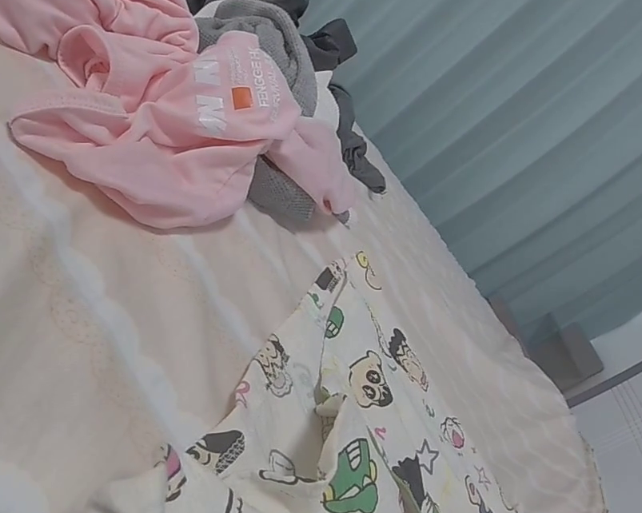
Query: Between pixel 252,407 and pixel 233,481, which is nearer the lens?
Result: pixel 233,481
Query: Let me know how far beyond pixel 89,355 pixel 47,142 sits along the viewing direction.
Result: approx. 0.034 metres
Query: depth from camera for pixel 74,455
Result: approx. 0.108 metres
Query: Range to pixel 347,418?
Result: approx. 0.201 metres
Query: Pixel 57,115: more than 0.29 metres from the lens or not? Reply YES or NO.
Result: NO
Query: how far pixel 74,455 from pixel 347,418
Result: approx. 0.131 metres
